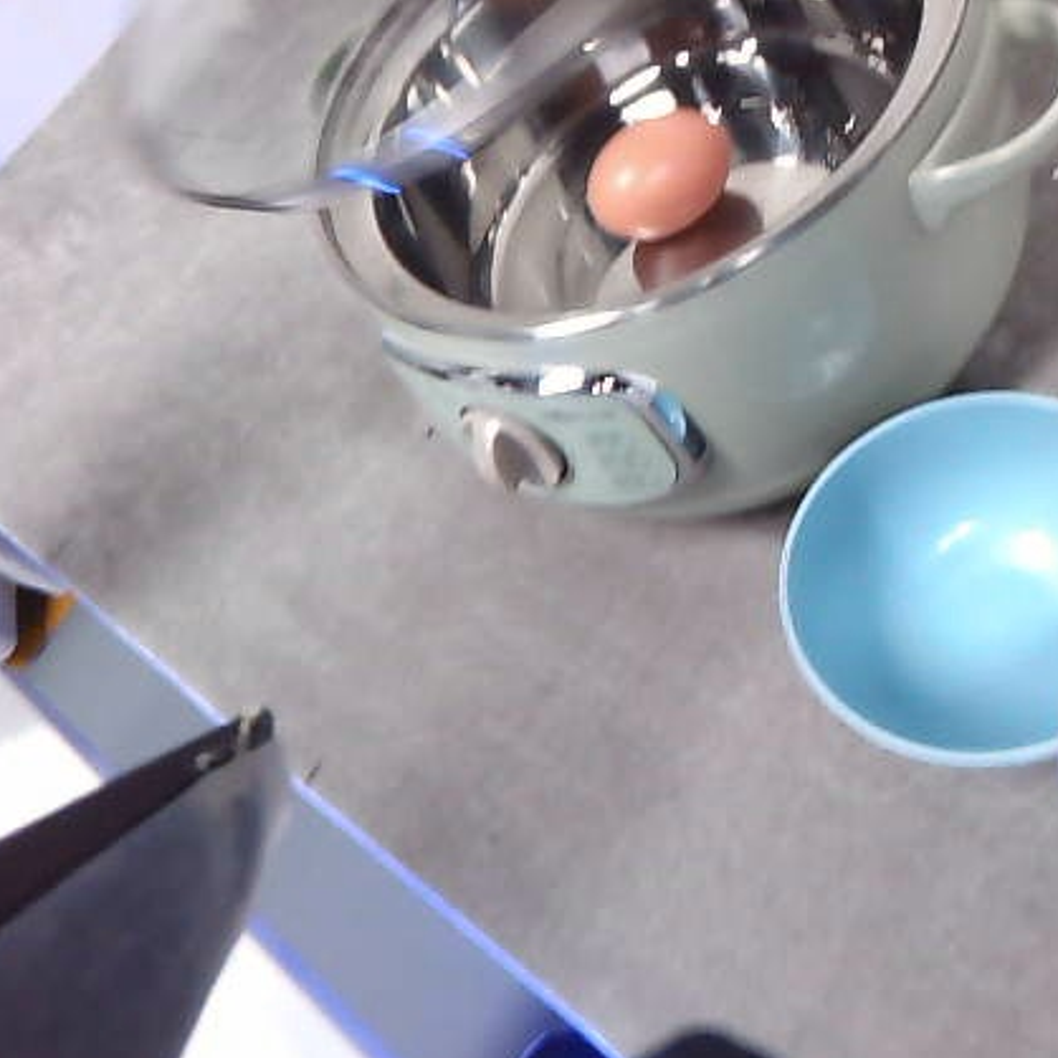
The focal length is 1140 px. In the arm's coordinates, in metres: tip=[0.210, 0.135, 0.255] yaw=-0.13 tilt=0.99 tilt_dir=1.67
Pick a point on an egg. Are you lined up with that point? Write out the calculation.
Egg: at (656, 173)
Going straight down, the gripper lands at: (946, 1055)
Offset right in the picture ≈ -0.062 m
Offset up in the picture ≈ 0.287 m
Picture right, in the arm's axes = (cos(yaw), sin(yaw)) = (cos(-0.13), sin(-0.13)) = (0.992, -0.130)
Picture up, in the arm's axes = (-sin(yaw), cos(yaw)) = (0.130, 0.992)
Move = offset right · picture right + offset up · picture up = -0.062 · (0.992, -0.130) + 0.287 · (0.130, 0.992) = (-0.024, 0.293) m
New position = tip + move = (0.210, 0.135) + (-0.024, 0.293) = (0.186, 0.428) m
Distance to move = √((-0.024)² + 0.293²) = 0.294 m
Lined up (within 0.02 m)? 0.294 ≥ 0.02, so no
